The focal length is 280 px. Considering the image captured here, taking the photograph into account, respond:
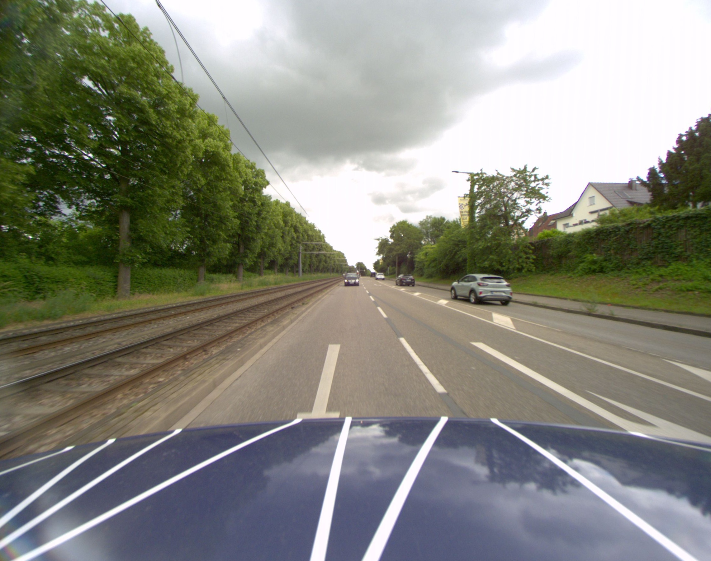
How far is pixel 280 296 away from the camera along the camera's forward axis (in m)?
20.6

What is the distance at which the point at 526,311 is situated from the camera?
42.4 feet

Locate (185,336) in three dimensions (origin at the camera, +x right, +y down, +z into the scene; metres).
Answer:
(-4.86, 1.58, 8.00)

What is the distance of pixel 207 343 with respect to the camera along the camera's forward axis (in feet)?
25.1

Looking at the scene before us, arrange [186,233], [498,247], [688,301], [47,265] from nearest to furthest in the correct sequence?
[688,301]
[47,265]
[186,233]
[498,247]

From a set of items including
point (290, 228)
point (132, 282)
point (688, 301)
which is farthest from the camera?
point (290, 228)

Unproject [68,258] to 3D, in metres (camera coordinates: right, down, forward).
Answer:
(-14.19, -1.07, 13.67)

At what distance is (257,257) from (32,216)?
2735 centimetres

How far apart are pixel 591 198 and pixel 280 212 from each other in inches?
1648

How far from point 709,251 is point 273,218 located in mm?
37478

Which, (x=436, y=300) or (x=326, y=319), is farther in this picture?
(x=436, y=300)

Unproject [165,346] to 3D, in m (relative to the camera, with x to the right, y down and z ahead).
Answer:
(-4.81, 1.67, 7.09)

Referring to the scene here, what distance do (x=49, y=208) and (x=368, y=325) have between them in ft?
54.4

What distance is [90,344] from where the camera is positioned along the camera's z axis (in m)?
7.19

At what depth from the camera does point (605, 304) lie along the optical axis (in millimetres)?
13141

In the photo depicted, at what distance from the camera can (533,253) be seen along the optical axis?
2141 cm

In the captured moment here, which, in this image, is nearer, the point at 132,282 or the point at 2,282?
the point at 2,282

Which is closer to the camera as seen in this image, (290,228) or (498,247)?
(498,247)

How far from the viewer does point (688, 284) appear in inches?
487

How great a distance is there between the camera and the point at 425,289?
96.8 ft

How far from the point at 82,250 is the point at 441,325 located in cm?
2028

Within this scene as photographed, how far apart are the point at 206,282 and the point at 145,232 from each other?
618cm

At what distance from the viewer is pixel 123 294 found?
1491 centimetres
